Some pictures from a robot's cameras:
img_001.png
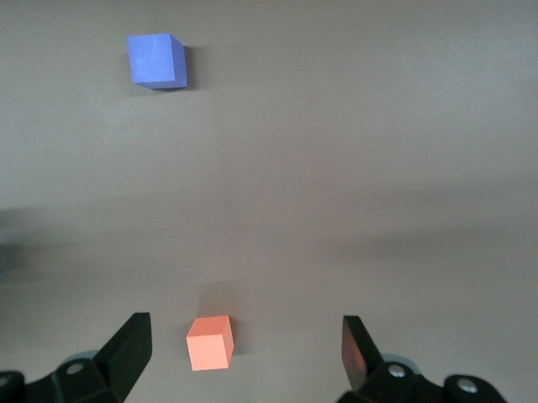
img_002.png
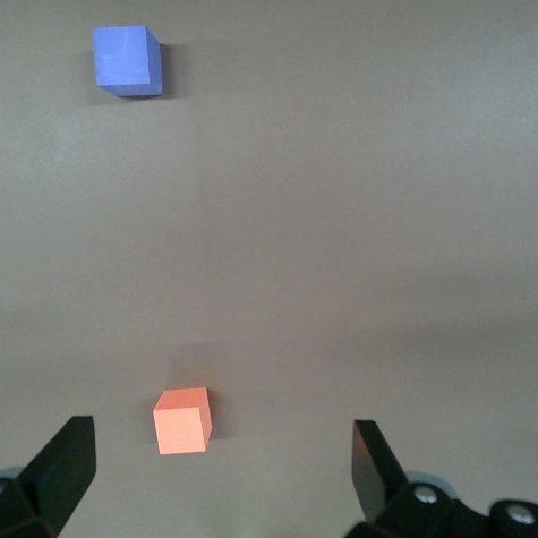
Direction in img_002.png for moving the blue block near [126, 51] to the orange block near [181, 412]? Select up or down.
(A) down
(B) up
A
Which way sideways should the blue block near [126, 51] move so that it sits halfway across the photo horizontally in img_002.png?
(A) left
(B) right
B
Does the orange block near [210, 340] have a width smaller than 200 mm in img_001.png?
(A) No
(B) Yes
B
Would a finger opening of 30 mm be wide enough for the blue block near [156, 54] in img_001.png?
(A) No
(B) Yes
A
